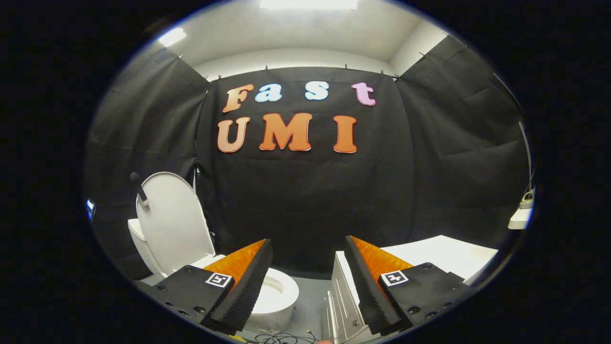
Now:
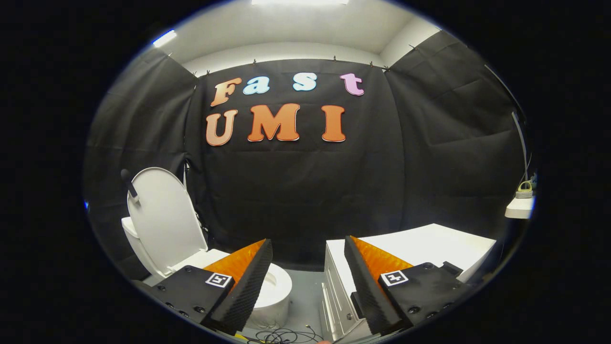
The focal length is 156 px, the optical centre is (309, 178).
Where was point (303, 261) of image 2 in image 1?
[310, 270]
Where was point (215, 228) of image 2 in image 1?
[223, 234]
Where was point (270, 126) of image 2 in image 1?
[282, 135]
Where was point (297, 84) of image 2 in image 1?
[309, 93]
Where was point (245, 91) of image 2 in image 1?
[257, 98]
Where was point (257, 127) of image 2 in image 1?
[269, 135]
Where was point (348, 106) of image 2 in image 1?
[360, 117]
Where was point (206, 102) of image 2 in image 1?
[218, 107]
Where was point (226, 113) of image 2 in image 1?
[238, 120]
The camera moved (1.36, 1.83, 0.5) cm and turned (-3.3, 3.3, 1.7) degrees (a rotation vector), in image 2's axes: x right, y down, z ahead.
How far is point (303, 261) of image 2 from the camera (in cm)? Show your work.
Match in image 1: (310, 270)
Lens distortion: too large to triangulate
Depth ≈ 120.6 cm
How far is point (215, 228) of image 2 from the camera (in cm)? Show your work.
Match in image 1: (223, 234)
Lens distortion: too large to triangulate
Depth ≈ 125.4 cm
